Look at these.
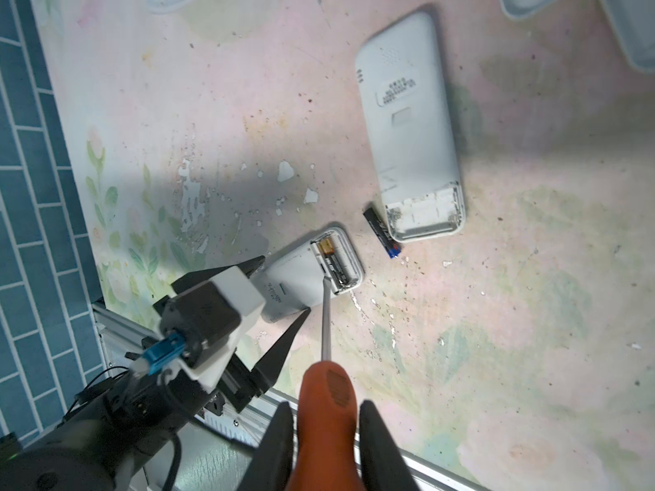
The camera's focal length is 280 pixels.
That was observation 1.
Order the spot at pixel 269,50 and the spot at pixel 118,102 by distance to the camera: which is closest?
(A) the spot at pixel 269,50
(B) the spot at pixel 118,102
A
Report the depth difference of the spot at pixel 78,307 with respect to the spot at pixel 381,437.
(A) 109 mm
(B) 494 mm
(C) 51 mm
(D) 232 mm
B
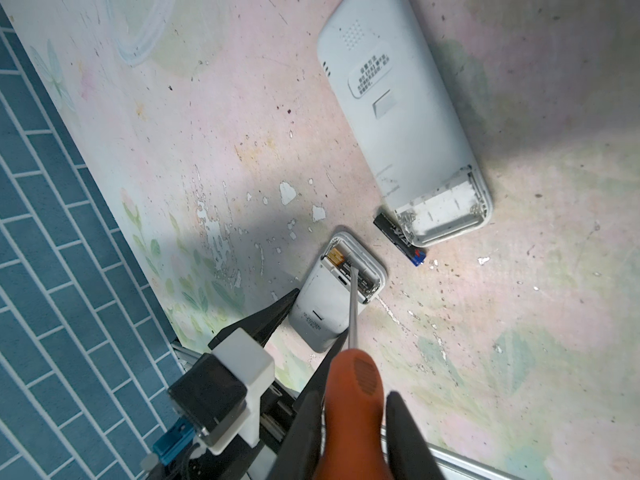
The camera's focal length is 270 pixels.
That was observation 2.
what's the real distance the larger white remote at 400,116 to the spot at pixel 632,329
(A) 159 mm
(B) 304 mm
A
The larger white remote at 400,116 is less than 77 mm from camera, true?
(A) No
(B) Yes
A
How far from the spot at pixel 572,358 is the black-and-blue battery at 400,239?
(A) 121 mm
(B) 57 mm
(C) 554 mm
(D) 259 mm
A
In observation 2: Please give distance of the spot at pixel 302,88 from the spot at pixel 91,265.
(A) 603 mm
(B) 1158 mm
A
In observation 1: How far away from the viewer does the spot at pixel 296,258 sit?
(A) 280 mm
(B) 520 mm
A
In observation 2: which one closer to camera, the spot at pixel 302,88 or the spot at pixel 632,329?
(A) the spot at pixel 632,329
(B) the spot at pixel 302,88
A
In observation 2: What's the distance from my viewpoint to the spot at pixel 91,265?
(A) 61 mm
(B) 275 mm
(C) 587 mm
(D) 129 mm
C
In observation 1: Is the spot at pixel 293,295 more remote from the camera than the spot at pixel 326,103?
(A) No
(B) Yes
B
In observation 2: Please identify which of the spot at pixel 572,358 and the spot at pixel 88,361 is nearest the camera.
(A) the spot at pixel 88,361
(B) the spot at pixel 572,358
B
